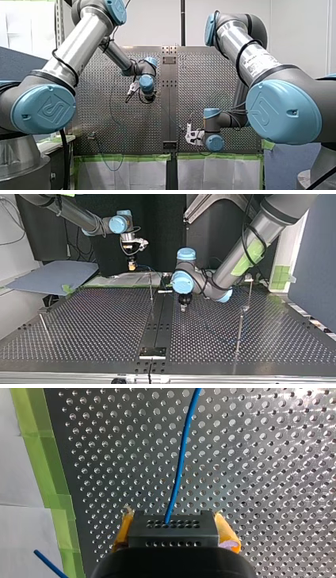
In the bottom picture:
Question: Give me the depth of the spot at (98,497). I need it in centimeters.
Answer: Roughly 38.4 centimeters

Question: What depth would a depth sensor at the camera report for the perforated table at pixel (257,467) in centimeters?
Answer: Roughly 33.7 centimeters

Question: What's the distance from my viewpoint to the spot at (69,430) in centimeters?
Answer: Roughly 34.6 centimeters

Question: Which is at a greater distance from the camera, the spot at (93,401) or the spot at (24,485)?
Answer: The spot at (24,485)

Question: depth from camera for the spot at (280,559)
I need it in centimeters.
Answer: Roughly 39.3 centimeters

